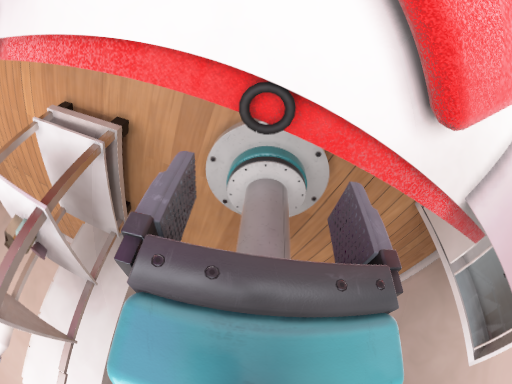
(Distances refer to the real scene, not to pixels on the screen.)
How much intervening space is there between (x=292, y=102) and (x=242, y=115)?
0.055 m

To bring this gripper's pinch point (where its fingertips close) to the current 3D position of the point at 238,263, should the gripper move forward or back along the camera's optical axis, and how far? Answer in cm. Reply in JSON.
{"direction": "back", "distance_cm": 6.8}

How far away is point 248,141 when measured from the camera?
0.776 meters

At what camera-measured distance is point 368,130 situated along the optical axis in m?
0.206

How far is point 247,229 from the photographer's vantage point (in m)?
0.620

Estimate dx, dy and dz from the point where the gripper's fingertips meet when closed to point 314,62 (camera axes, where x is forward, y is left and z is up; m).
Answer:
(0.034, -0.046, 0.120)

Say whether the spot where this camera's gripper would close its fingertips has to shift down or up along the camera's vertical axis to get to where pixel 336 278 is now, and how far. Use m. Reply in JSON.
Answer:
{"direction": "down", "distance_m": 0.031}

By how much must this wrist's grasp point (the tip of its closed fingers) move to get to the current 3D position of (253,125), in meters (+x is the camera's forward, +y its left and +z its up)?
(0.089, 0.011, 0.071)

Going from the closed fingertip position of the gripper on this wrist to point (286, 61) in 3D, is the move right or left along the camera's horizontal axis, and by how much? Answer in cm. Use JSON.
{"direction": "right", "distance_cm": 2.0}

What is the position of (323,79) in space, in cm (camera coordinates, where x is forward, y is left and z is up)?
(17.5, -6.5, 10.9)

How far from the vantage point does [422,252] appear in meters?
1.363

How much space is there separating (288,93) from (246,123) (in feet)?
0.184

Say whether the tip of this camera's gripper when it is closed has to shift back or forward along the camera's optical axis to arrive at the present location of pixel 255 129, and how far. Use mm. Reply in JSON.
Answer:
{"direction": "forward", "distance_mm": 92}

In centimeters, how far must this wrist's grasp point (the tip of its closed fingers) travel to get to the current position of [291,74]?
12.1

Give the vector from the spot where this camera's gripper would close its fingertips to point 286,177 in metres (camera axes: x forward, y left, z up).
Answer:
(0.631, -0.104, 0.052)

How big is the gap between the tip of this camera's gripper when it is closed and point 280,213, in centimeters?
54.2

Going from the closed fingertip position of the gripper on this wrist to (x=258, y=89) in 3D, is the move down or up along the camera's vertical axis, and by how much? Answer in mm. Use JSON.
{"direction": "up", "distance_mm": 101}

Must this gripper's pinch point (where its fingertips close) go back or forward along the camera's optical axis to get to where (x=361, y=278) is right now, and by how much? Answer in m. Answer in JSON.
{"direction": "back", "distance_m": 0.066}

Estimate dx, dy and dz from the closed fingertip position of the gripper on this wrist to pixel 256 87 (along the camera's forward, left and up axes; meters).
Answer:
(0.060, 0.008, 0.103)

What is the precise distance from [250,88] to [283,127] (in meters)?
0.056
